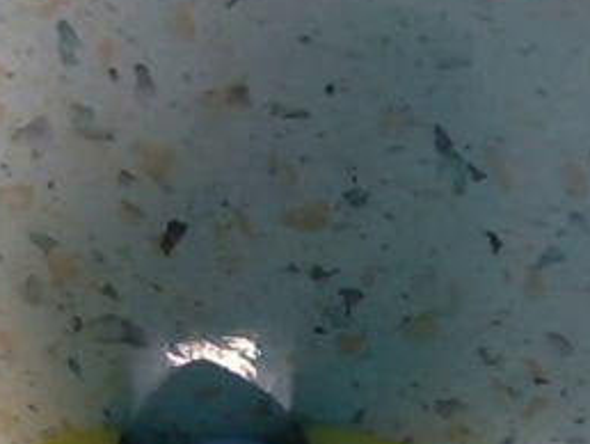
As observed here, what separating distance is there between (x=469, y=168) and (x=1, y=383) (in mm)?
50

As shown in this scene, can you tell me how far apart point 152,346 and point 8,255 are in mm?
17

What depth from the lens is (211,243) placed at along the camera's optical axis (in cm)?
8.3

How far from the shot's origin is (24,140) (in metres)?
0.077

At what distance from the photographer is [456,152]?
0.263 ft

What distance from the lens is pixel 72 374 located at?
8.9 cm

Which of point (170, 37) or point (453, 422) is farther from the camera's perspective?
point (453, 422)

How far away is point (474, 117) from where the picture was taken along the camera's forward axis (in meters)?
0.079

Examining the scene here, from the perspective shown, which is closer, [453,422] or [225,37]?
[225,37]

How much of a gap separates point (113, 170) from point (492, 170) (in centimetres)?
3.4

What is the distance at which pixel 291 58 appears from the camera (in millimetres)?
75

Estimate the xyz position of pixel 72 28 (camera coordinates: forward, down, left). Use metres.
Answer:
(0.073, -0.016, 0.019)

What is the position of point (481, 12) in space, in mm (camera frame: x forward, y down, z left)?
(75, -17, -15)

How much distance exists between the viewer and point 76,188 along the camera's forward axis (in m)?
0.080

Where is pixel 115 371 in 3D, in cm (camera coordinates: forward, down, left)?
(8.9, 1.5, 1.8)

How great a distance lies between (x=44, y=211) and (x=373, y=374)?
36 millimetres

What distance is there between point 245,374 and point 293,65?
32 millimetres

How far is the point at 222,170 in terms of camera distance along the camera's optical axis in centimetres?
8.0

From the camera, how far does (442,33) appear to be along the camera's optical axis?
0.075m
